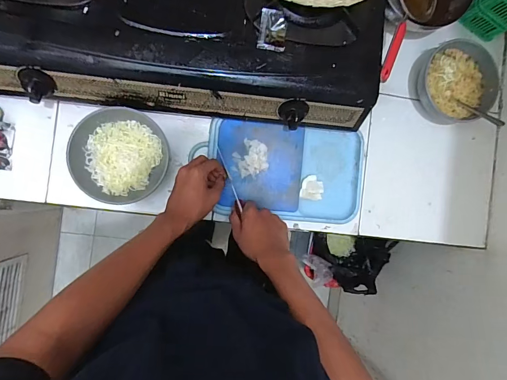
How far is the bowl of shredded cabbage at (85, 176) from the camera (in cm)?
61.3
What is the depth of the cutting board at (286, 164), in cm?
66.6
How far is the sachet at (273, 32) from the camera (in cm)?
54.6
